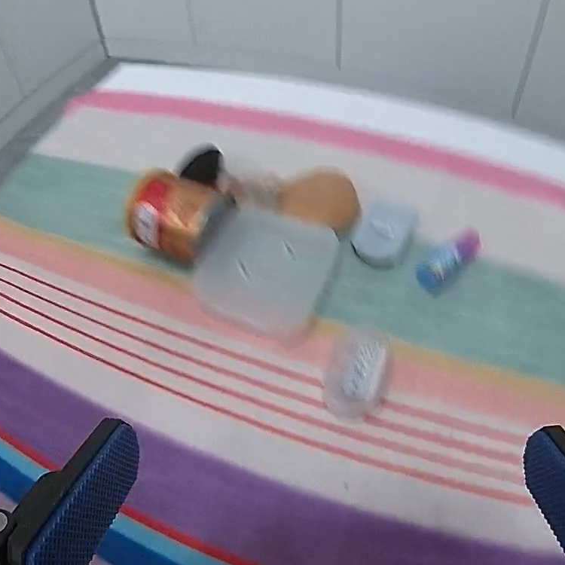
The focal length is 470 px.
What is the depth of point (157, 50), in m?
1.301
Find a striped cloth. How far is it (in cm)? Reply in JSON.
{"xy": [383, 560], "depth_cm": 22.1}
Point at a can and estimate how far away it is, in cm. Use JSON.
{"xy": [173, 213], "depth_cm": 28.6}
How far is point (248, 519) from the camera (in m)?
0.233
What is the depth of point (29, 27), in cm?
101.9
